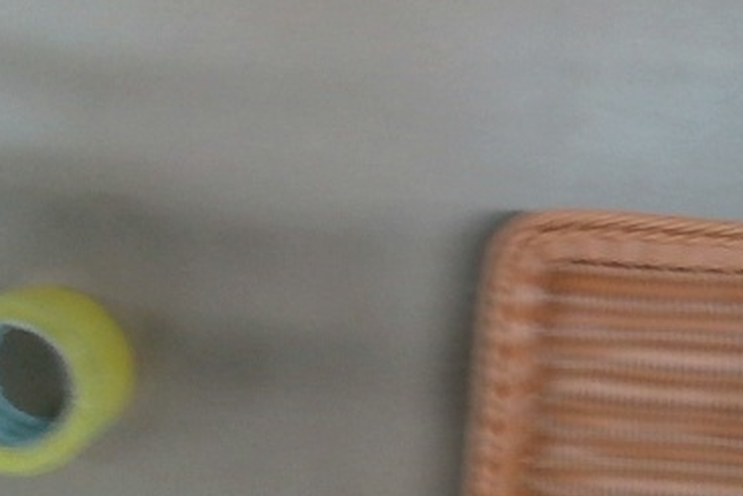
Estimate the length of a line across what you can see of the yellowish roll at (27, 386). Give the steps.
Real size ≈ 10.5 cm
Edge pixels: (4, 293), (48, 468)
Apparent size = √((48 − 4)² + (468 − 293)²) = 180 px
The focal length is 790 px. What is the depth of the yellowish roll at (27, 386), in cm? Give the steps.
Depth = focal length × real size ÷ apparent size = 790 × 10.5 ÷ 180 = 46.1 cm
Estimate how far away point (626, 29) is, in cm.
48.4
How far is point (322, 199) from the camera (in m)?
0.495
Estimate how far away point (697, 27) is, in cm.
48.3
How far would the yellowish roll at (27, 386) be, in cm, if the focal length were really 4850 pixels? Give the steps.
Depth = focal length × real size ÷ apparent size = 4850 × 10.5 ÷ 180 = 282.9 cm
